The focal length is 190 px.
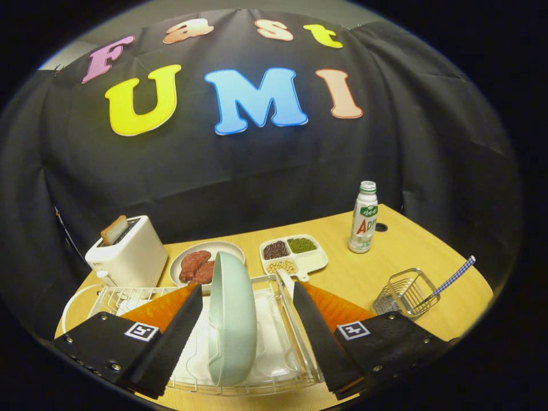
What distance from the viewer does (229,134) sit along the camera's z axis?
0.586 m

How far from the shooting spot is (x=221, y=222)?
0.671 metres

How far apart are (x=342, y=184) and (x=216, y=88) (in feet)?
2.175

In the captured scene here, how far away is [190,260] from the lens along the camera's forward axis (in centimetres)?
43.4

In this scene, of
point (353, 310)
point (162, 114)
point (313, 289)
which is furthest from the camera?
point (162, 114)

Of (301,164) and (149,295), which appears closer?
(149,295)

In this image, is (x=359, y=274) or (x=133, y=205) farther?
(x=133, y=205)

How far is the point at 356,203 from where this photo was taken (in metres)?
0.405

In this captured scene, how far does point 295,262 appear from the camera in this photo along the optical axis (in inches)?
16.16

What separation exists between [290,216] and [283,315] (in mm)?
504

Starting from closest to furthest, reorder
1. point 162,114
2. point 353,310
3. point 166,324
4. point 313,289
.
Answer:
point 166,324, point 353,310, point 313,289, point 162,114

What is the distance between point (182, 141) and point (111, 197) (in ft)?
1.181

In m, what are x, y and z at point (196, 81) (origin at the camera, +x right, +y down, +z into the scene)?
(-0.254, -0.515, 0.484)

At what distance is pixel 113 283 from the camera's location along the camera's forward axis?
0.245 metres

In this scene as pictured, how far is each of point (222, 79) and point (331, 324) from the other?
766 mm

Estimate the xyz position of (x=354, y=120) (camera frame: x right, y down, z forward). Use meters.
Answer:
(0.371, -0.431, 0.699)

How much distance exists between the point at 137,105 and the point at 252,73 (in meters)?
0.442

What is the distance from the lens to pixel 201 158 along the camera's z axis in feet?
1.909

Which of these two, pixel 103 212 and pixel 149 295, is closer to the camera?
pixel 149 295

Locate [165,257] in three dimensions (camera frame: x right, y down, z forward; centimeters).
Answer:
(-30.3, 16.9, 44.3)

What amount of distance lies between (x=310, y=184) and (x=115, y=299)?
769mm

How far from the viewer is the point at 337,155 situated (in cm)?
72.7

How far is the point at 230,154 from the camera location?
609 mm
